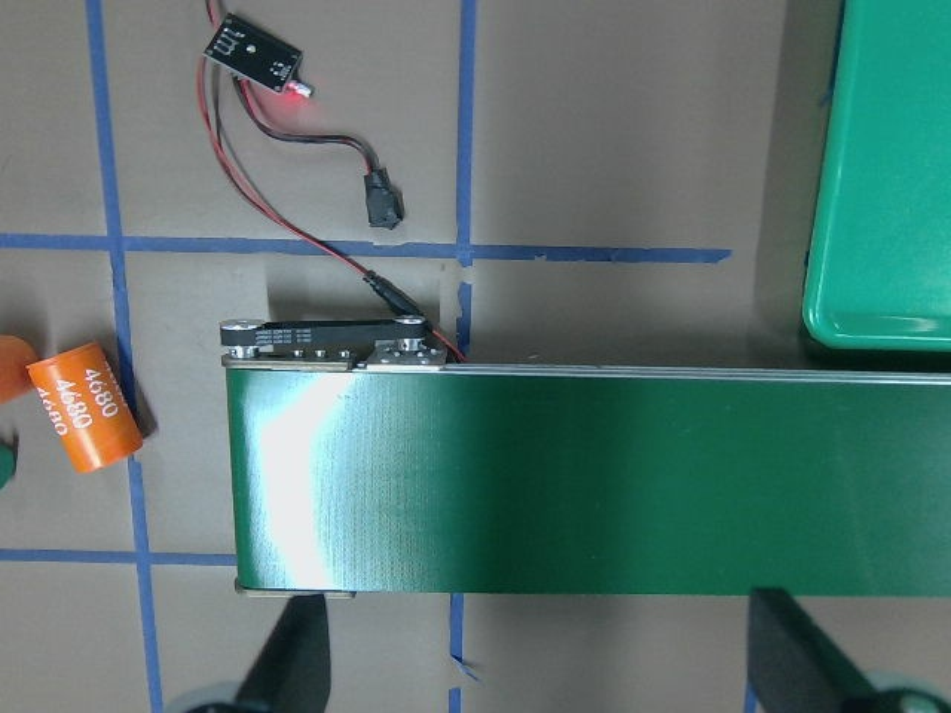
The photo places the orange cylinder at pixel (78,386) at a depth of 45.4 cm.
